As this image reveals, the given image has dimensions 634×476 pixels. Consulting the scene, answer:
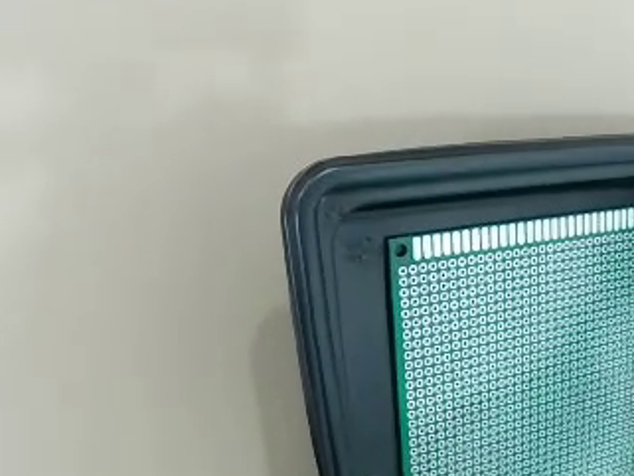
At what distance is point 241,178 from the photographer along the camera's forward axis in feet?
0.523

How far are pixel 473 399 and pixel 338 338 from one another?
0.046 metres

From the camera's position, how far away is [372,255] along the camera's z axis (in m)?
0.145

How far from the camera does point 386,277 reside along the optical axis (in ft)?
0.480

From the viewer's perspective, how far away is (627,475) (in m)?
0.170

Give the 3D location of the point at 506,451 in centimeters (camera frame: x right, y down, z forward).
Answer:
(4.4, 5.0, 15.9)

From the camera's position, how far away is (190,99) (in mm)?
155

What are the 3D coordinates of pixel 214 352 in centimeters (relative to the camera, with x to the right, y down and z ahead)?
(-2.4, 2.6, 16.4)

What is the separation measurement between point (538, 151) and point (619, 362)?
0.066 meters

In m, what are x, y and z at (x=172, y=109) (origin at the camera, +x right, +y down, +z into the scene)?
(-0.032, -0.029, 0.155)

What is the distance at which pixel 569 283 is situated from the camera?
157 mm

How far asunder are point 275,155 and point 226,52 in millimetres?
26

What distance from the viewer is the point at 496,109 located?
166 mm

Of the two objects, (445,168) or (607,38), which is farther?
(607,38)

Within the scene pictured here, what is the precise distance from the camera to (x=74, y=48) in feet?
0.489

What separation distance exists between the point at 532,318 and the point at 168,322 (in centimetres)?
8.3

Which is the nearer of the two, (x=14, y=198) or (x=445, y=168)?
(x=445, y=168)

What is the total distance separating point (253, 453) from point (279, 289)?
42mm

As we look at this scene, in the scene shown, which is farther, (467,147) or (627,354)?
(627,354)

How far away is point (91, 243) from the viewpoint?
15.6 cm

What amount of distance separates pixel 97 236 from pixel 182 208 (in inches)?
0.80
